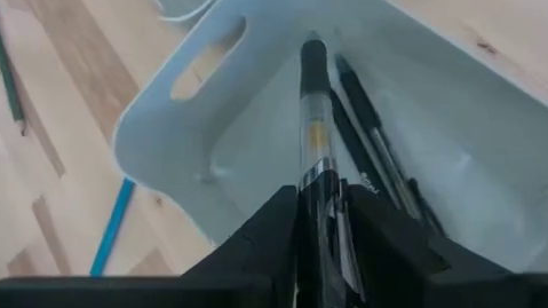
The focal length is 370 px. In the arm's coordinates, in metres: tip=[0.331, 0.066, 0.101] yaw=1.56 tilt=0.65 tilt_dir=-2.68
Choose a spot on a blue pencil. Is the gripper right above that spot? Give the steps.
Blue pencil: pixel (110, 242)
Going straight down, the gripper lands at: (322, 197)
Gap right in the image ~ -0.187 m
Gap up in the image ~ -0.027 m
Image right, in the arm's axes = (cos(yaw), sin(yaw)) = (cos(1.56), sin(1.56)) = (0.011, 1.000)
Image up, in the arm's axes = (-sin(yaw), cos(yaw)) = (-1.000, 0.011)
Move = gap right * image right + gap up * image up = -0.187 * (0.011, 1.000) + (-0.027) * (-1.000, 0.011) = (0.025, -0.187) m
New position = tip + move = (0.331, 0.066) + (0.025, -0.187) = (0.356, -0.121) m
Distance to move = sqrt(0.025**2 + (-0.187)**2) = 0.189 m
Lined up (within 0.02 m)? 0.189 >= 0.02, so no
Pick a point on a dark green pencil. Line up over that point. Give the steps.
Dark green pencil: pixel (1, 53)
Going straight down, the gripper lands at: (322, 197)
Gap right in the image ~ -0.339 m
Gap up in the image ~ 0.141 m
Image right, in the arm's axes = (cos(yaw), sin(yaw)) = (cos(1.56), sin(1.56)) = (0.011, 1.000)
Image up, in the arm's axes = (-sin(yaw), cos(yaw)) = (-1.000, 0.011)
Move = gap right * image right + gap up * image up = -0.339 * (0.011, 1.000) + 0.141 * (-1.000, 0.011) = (-0.145, -0.337) m
New position = tip + move = (0.331, 0.066) + (-0.145, -0.337) = (0.186, -0.271) m
Distance to move = sqrt((-0.145)**2 + (-0.337)**2) = 0.367 m
Lined up already (within 0.02 m)? 0.367 >= 0.02, so no
